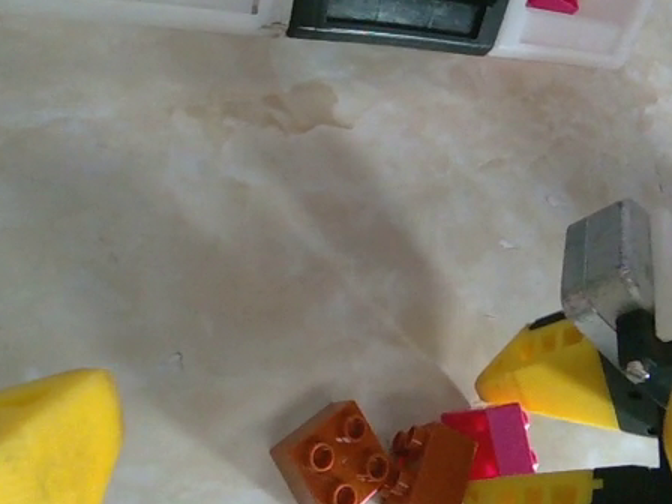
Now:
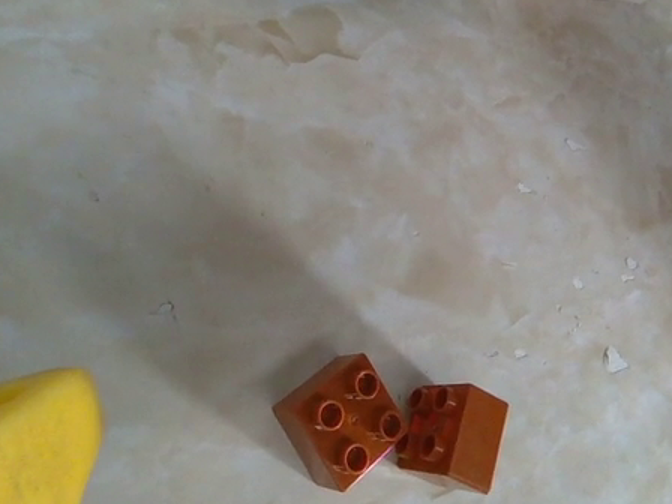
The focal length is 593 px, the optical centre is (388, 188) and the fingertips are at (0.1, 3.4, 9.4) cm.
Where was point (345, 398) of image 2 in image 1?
[336, 442]
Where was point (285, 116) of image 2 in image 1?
[285, 181]
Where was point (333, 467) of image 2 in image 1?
out of view
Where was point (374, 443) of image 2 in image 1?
[362, 484]
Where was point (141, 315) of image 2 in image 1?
[152, 365]
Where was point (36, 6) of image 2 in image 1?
[68, 90]
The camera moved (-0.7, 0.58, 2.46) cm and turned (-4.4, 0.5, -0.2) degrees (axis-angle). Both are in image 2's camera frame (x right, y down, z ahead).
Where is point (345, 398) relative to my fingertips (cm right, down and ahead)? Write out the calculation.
In image 1: (336, 442)
Lens distortion: small, but the parallax is too slight for a reliable depth
Depth ≈ 19.3 cm
Right of the camera = (x - centre x) * depth / focal length = (345 - 388) * 19.3 / 593 = -1.4 cm
Down from the camera = (y - centre y) * depth / focal length = (398 - 188) * 19.3 / 593 = 6.8 cm
From the fingertips = (right, down, depth) - fingertips = (-1.4, 6.8, 19.3) - (0.1, 3.4, 9.4) = (-1.5, 3.4, 9.9) cm
Between the fingers? no
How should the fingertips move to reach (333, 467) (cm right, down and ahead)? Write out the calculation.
In image 1: out of view, so can't triangulate
Depth ≈ 18.4 cm
Right of the camera = (x - centre x) * depth / focal length = (333 - 388) * 18.4 / 593 = -1.7 cm
Down from the camera = (y - centre y) * depth / focal length = (467 - 188) * 18.4 / 593 = 8.7 cm
From the fingertips = (right, down, depth) - fingertips = (-1.7, 8.7, 18.4) - (0.1, 3.4, 9.4) = (-1.8, 5.3, 9.0) cm
Between the fingers? no
